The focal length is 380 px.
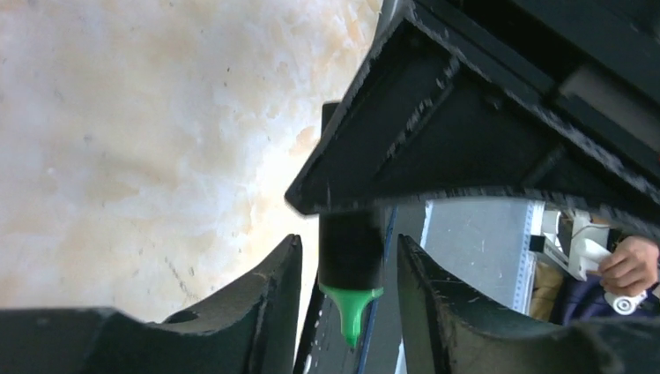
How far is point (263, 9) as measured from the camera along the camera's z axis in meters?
0.221

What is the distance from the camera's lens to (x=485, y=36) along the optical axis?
0.102 meters

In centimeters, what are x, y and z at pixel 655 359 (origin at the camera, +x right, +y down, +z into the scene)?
(2.7, 1.4, 2.9)

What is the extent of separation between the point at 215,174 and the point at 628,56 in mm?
177

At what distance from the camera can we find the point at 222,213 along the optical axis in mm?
208

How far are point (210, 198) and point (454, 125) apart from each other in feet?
0.441

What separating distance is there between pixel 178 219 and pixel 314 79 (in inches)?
4.92

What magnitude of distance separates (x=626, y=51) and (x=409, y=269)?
2.98 inches

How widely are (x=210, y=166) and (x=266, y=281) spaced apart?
0.391 ft

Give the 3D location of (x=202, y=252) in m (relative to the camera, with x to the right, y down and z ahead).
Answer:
(-0.066, 0.034, 0.200)

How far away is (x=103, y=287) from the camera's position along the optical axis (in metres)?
0.166

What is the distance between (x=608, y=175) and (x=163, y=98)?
7.00 inches

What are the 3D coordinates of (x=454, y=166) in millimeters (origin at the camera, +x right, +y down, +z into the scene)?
(39, -7, 119)

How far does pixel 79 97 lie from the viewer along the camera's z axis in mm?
157

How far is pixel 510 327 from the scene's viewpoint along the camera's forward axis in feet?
0.200

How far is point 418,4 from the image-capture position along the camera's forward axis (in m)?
0.108

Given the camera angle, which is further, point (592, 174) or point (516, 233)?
point (516, 233)

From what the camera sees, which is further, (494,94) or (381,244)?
(381,244)

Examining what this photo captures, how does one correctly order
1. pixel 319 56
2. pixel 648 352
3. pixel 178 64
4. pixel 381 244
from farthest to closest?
pixel 319 56, pixel 178 64, pixel 381 244, pixel 648 352

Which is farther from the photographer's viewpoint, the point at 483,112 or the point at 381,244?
the point at 381,244

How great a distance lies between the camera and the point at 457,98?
115 mm

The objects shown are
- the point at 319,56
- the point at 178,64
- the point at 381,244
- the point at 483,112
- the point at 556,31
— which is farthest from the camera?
the point at 319,56

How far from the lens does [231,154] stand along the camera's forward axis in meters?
0.210
